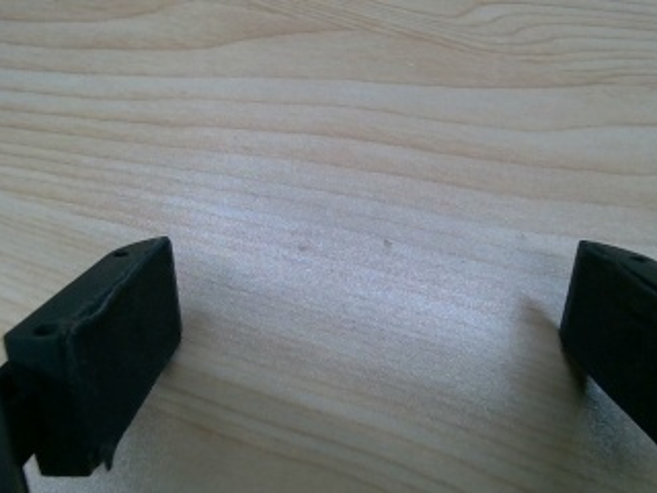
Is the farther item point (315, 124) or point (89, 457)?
point (315, 124)

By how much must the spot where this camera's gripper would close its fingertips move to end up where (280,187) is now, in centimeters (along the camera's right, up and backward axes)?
(-2.2, 2.2, -0.4)

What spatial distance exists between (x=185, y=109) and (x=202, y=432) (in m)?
0.087

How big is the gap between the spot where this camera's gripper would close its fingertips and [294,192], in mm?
28

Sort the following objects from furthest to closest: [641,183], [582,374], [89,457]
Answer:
[641,183]
[582,374]
[89,457]

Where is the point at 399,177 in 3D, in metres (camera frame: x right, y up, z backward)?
(0.019, 0.018, -0.117)

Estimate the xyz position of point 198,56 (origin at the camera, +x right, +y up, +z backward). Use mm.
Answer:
(-40, 59, -137)

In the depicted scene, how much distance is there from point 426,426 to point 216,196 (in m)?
0.073

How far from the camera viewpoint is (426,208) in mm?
113

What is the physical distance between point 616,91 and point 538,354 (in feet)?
0.285

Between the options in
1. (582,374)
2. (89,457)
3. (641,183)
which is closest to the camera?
(89,457)

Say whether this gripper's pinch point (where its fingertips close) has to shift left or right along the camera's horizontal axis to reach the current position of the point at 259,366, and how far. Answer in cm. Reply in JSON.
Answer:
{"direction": "left", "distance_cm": 2.4}

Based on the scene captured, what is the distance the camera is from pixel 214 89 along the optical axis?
131mm

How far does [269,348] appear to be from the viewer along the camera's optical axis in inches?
3.84

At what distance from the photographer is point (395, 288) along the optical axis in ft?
0.339

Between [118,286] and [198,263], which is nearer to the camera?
[118,286]

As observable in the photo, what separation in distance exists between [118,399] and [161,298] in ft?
0.064

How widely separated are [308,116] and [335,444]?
0.086 metres

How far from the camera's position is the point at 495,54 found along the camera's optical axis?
137 mm

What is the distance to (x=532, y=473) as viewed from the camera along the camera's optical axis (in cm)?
8.6

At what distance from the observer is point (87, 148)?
0.122 metres

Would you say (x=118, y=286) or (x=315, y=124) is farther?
(x=315, y=124)

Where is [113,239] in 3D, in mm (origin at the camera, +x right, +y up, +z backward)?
(-53, 2, -110)

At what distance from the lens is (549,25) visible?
14.3 cm

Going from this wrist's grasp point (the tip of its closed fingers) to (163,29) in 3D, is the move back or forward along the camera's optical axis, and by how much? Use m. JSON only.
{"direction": "forward", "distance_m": 0.031}

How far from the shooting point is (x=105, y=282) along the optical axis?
0.228 feet

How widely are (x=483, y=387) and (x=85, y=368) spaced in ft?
0.245
